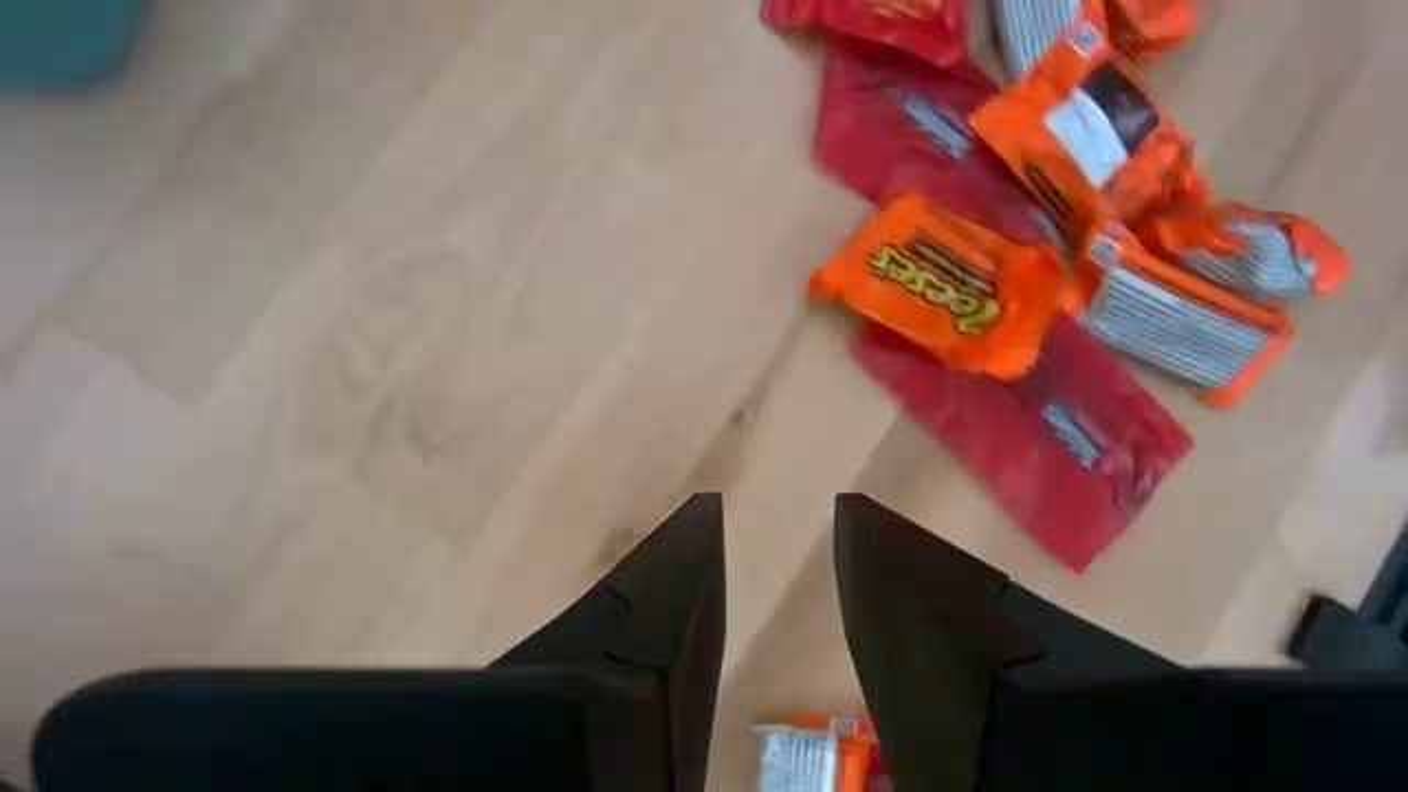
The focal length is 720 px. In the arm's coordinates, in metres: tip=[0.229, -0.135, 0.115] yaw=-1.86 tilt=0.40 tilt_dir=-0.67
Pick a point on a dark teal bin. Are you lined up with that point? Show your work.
Dark teal bin: at (67, 36)
Where the gripper would land: (683, 470)
Gap right in the picture ≈ -0.174 m
Gap up in the picture ≈ 0.123 m
Picture right, in the arm's axes = (cos(yaw), sin(yaw)) = (cos(-1.86), sin(-1.86)) = (-0.285, -0.958)
Picture up, in the arm's axes = (-sin(yaw), cos(yaw)) = (0.958, -0.285)
Move = gap right × picture right + gap up × picture up = -0.174 × (-0.285, -0.958) + 0.123 × (0.958, -0.285) = (0.167, 0.132) m
Goal = tip + move = (0.229, -0.135) + (0.167, 0.132) = (0.396, -0.003) m
Distance to move = √(0.167² + 0.132²) = 0.213 m
Lined up (within 0.02 m)? 0.213 ≥ 0.02, so no
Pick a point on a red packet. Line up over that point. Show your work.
Red packet: at (1063, 436)
Where the gripper would land: (683, 470)
Gap right in the picture ≈ 0.126 m
Gap up in the picture ≈ 0.011 m
Picture right, in the arm's axes = (cos(yaw), sin(yaw)) = (cos(-1.86), sin(-1.86)) = (-0.285, -0.958)
Picture up, in the arm's axes = (-sin(yaw), cos(yaw)) = (0.958, -0.285)
Move = gap right × picture right + gap up × picture up = 0.126 × (-0.285, -0.958) + 0.011 × (0.958, -0.285) = (-0.025, -0.124) m
Goal = tip + move = (0.229, -0.135) + (-0.025, -0.124) = (0.204, -0.259) m
Distance to move = √((-0.025)² + (-0.124)²) = 0.126 m
Lined up before moving (within 0.02 m)? 0.126 ≥ 0.02, so no
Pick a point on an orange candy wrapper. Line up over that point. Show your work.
Orange candy wrapper: at (927, 273)
Where the gripper would land: (683, 470)
Gap right in the picture ≈ 0.076 m
Gap up in the picture ≈ 0.063 m
Picture right, in the arm's axes = (cos(yaw), sin(yaw)) = (cos(-1.86), sin(-1.86)) = (-0.285, -0.958)
Picture up, in the arm's axes = (-sin(yaw), cos(yaw)) = (0.958, -0.285)
Move = gap right × picture right + gap up × picture up = 0.076 × (-0.285, -0.958) + 0.063 × (0.958, -0.285) = (0.039, -0.091) m
Goal = tip + move = (0.229, -0.135) + (0.039, -0.091) = (0.268, -0.226) m
Distance to move = √(0.039² + (-0.091)²) = 0.099 m
Lined up before moving (within 0.02 m)? 0.099 ≥ 0.02, so no
